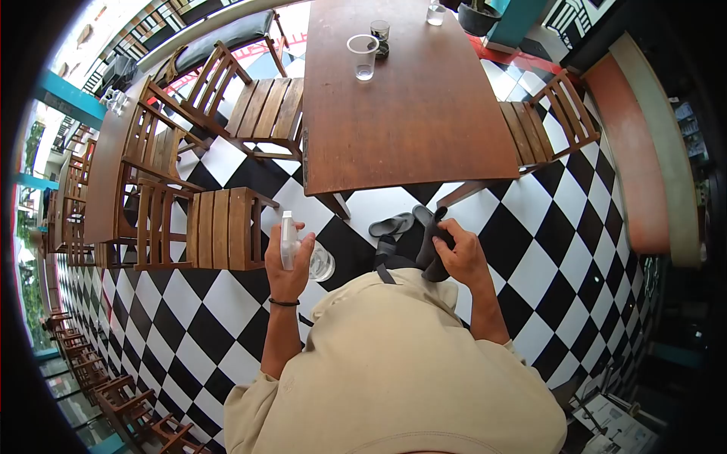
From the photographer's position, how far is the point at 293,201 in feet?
4.671

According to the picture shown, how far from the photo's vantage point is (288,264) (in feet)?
1.106

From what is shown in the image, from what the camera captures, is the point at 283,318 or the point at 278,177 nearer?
the point at 283,318

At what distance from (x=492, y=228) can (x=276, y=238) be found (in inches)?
59.85

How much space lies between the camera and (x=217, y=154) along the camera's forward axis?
4.907 feet

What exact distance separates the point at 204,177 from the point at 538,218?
264.6 centimetres

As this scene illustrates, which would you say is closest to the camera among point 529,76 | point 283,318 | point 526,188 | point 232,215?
point 283,318

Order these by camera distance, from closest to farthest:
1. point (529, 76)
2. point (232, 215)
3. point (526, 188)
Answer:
1. point (232, 215)
2. point (526, 188)
3. point (529, 76)

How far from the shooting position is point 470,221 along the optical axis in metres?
1.458

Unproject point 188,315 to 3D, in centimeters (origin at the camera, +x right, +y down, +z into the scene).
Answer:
(-140.8, 70.2, 133.9)

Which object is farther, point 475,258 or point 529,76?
point 529,76

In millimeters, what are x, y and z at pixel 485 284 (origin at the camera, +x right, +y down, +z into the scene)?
(198, 97, 348)

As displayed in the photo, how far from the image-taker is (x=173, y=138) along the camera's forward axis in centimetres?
104.0

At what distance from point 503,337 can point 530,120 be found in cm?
130.0

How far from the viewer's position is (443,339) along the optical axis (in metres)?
0.256

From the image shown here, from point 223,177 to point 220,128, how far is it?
2.135ft

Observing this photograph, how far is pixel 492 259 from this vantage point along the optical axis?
1.472 metres

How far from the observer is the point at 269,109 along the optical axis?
1.032 m

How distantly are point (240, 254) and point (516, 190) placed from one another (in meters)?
1.770

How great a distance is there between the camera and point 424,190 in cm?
159.5

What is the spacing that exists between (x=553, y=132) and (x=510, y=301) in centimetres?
147.0

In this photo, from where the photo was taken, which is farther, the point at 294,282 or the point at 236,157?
the point at 236,157

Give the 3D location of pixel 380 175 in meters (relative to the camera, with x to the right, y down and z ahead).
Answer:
(0.035, -0.139, 0.631)
